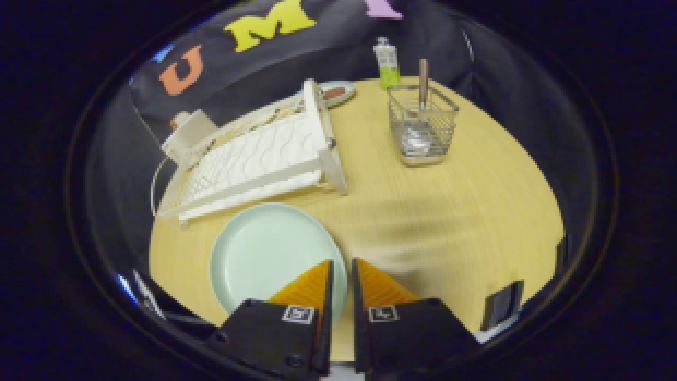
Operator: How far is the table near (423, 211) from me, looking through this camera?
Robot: Approximately 18.3 centimeters
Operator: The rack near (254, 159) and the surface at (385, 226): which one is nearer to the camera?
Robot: The surface at (385, 226)
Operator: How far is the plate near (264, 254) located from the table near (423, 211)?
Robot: Approximately 19.9 centimeters
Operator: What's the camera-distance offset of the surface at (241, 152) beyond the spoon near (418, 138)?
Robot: Approximately 13.7 centimeters
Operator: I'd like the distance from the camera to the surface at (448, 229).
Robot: Approximately 16.2 centimeters
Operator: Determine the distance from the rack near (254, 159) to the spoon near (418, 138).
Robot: Approximately 30.0 centimeters
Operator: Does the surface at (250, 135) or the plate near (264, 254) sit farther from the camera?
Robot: The surface at (250, 135)
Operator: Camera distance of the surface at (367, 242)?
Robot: Approximately 17.5 centimeters
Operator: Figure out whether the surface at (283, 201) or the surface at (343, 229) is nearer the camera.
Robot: The surface at (343, 229)
